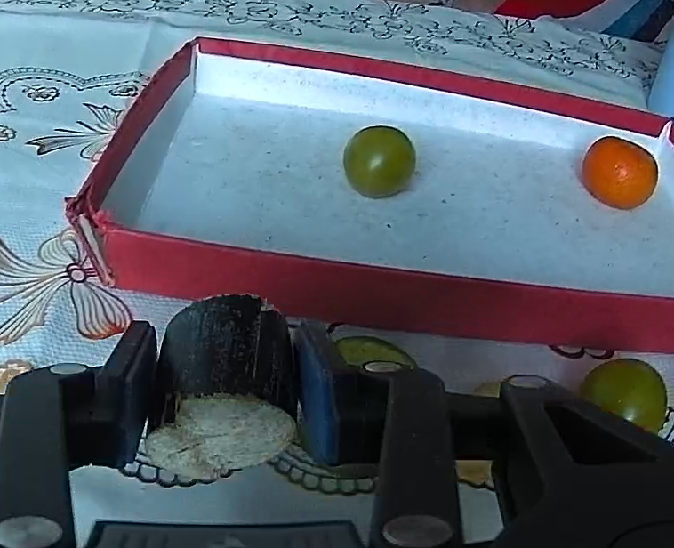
* **farther of pixel 180,505 and pixel 509,291:** pixel 509,291
* **pixel 287,19 observed depth (centimetres):** 51.4
* **pixel 524,254 camera depth (centimetres):** 29.8
* **pixel 509,34-pixel 200,203 closer to camera:** pixel 200,203
* **pixel 200,203 / pixel 287,19 distance (centimetres):** 29.0
